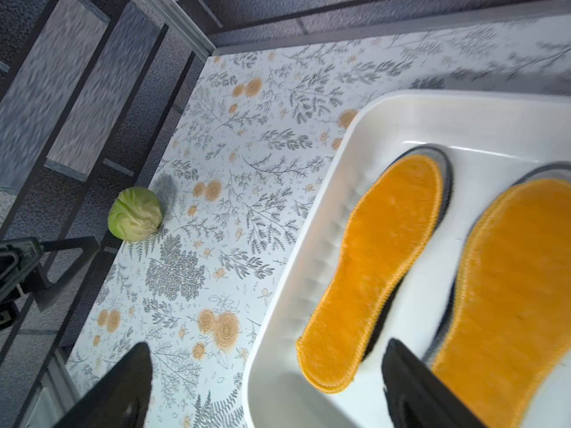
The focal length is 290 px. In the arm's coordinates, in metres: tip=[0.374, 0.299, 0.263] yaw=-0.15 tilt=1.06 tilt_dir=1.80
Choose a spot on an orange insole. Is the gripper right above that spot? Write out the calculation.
Orange insole: at (392, 222)
Spot straight below the gripper: (406, 358)
Gap right in the picture ≈ 0.015 m (measured in the arm's xy plane; from this camera angle, the point appears left of the landing spot)
Gap up in the picture ≈ 0.113 m
Picture right, in the arm's axes = (cos(yaw), sin(yaw)) = (cos(-0.15), sin(-0.15)) = (0.989, -0.149)
Picture up, in the arm's axes = (-sin(yaw), cos(yaw)) = (0.149, 0.989)
Move = gap right × picture right + gap up × picture up = 0.015 × (0.989, -0.149) + 0.113 × (0.149, 0.989) = (0.032, 0.110) m
Goal = tip + move = (0.374, 0.299) + (0.032, 0.110) = (0.406, 0.409) m
Length of the move = √(0.032² + 0.110²) = 0.115 m
Lined up (within 0.02 m)? 0.115 ≥ 0.02, so no
